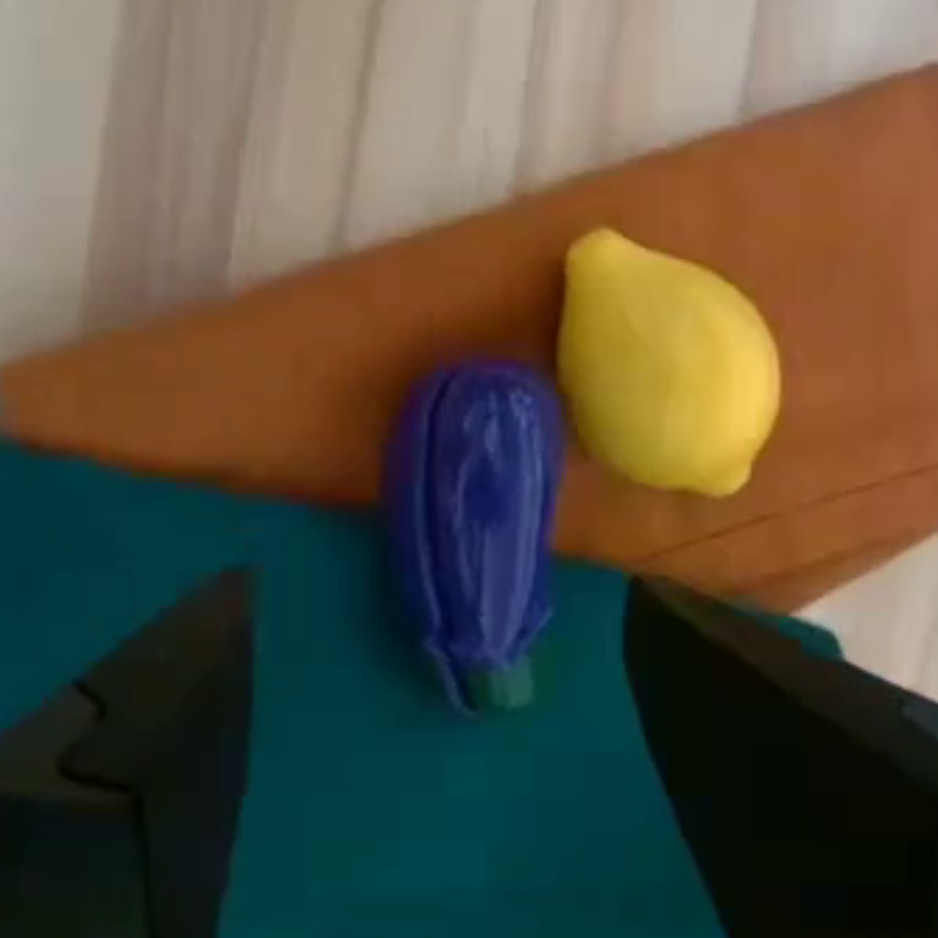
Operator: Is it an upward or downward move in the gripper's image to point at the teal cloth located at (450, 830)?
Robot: down
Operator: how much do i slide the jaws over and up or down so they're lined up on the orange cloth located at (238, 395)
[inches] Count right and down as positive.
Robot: -1.3, -0.2
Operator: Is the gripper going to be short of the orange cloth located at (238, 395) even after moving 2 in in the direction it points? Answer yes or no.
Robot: yes
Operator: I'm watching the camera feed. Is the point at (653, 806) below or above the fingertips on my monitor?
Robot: below
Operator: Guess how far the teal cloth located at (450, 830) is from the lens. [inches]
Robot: 8.0
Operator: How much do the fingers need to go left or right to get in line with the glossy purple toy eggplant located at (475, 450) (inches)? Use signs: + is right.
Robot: 0.6
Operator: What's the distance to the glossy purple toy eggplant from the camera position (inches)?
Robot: 6.9
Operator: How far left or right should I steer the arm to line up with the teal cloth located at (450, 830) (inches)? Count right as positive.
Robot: 0.5
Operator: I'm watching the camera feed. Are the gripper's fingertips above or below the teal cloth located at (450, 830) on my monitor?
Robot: above
